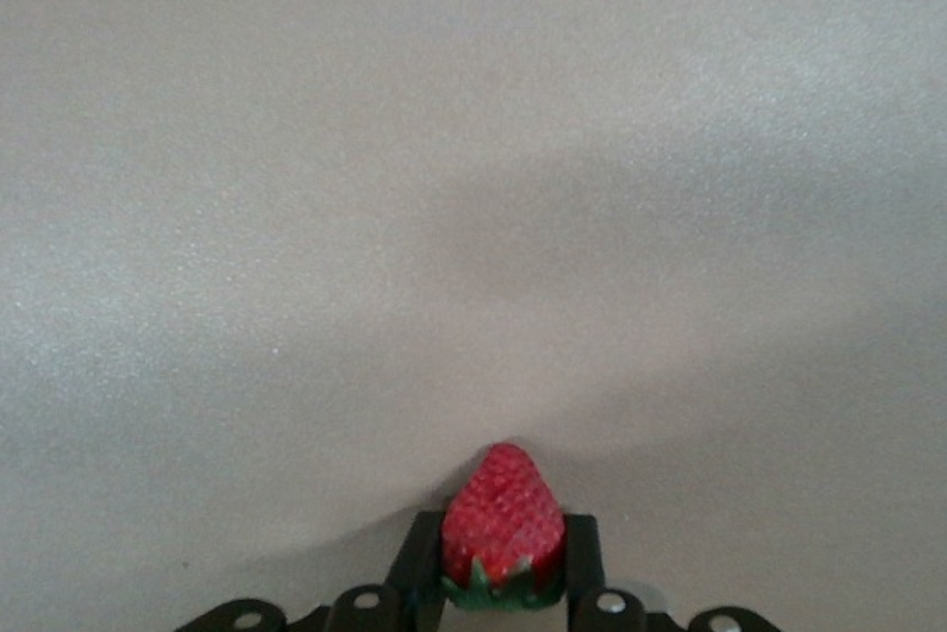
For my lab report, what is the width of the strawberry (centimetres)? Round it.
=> 3 cm
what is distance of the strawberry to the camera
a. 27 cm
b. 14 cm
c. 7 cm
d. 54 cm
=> b
